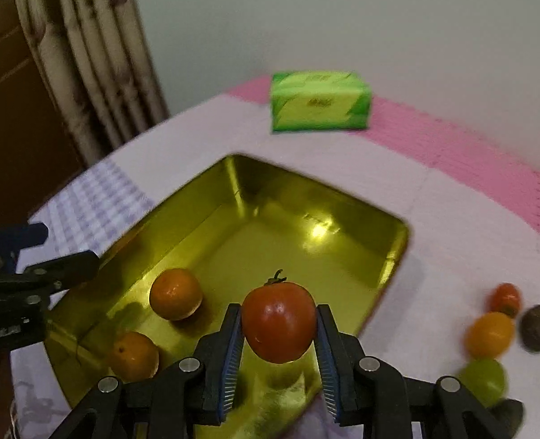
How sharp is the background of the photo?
Slightly blurry
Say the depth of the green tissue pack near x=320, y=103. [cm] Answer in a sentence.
The depth of the green tissue pack near x=320, y=103 is 31.9 centimetres.
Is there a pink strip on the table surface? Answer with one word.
Yes
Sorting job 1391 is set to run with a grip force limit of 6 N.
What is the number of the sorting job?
1391
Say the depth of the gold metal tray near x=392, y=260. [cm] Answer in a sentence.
Judging by eye, the gold metal tray near x=392, y=260 is 19.2 centimetres from the camera.
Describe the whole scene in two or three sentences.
A black gripper holds a round red fruit or vegetable over a shiny olive-gold tray with other round items in it. A green pack sits on the pale table behind, and several colourful round items lie to the right. Another black mechanical hand is visible at the left edge.
